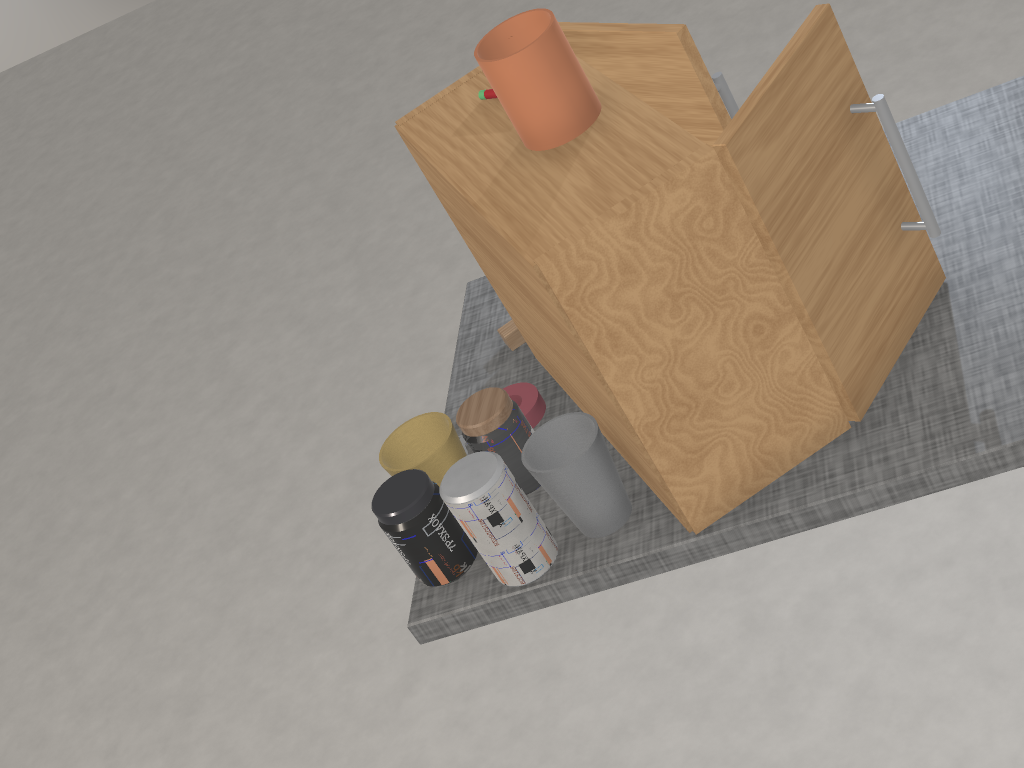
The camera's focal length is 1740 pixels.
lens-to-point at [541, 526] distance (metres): 1.62
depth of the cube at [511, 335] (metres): 1.94
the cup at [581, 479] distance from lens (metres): 1.58
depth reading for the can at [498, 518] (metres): 1.58
